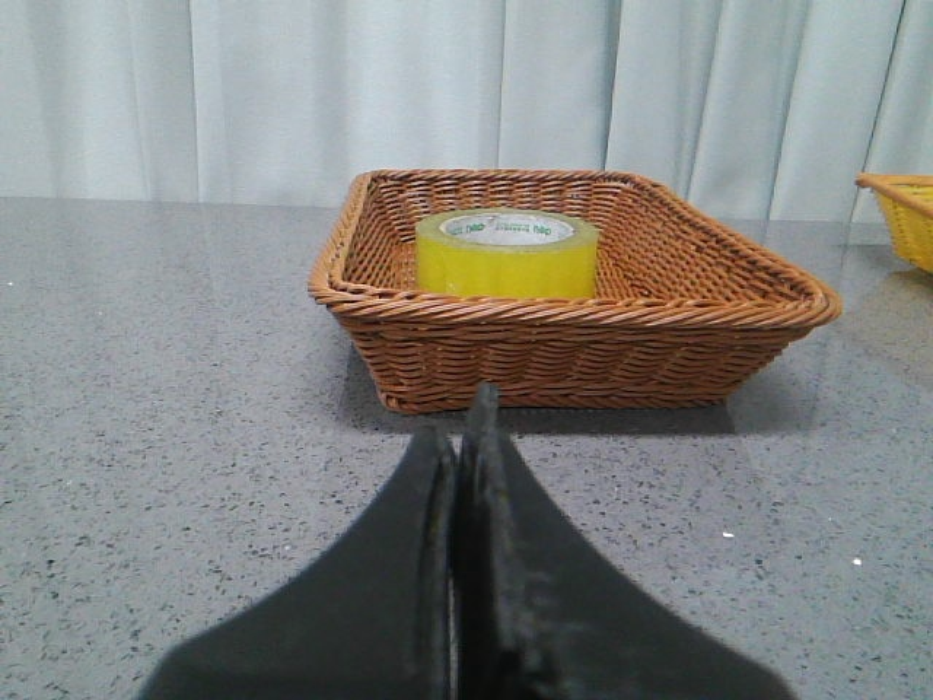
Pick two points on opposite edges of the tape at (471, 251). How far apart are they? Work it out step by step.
Physical size ≈ 10.4 cm
Edge pixels: (416, 253), (595, 253)
Size in pixels = 595 - 416 = 179 px
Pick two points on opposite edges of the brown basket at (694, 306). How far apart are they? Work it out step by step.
Physical size ≈ 23.6 cm
Edge pixels: (311, 291), (833, 291)
Size in pixels = 833 - 311 = 522 px
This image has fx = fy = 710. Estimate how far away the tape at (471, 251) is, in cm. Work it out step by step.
Depth = focal length * physical size / size in pixels = 710 * 10.4 / 179 = 41.3 cm
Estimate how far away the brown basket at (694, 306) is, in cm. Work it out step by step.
Depth = focal length * physical size / size in pixels = 710 * 23.6 / 522 = 32.1 cm
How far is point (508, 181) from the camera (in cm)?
60.5
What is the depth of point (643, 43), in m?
0.721
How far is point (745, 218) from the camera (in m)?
0.806
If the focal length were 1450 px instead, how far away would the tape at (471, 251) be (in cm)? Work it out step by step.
Depth = focal length * physical size / size in pixels = 1450 * 10.4 / 179 = 84.2 cm
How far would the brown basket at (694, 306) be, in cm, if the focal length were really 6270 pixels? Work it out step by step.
Depth = focal length * physical size / size in pixels = 6270 * 23.6 / 522 = 283.5 cm
